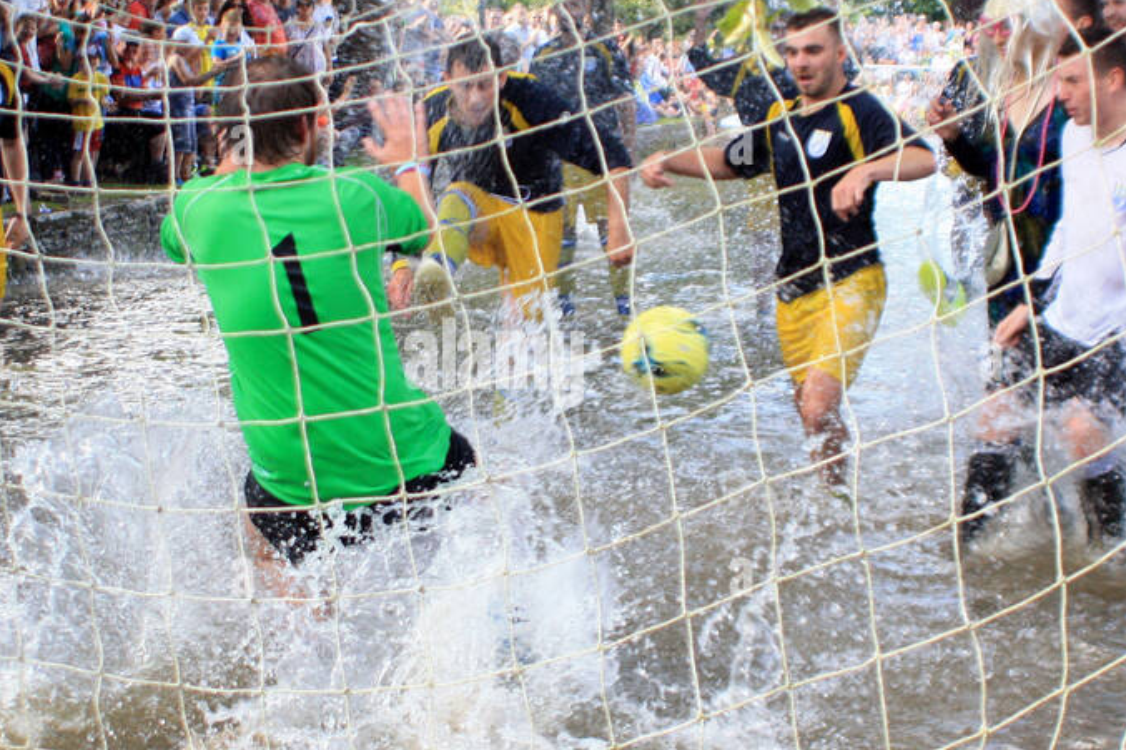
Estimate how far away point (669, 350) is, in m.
5.250
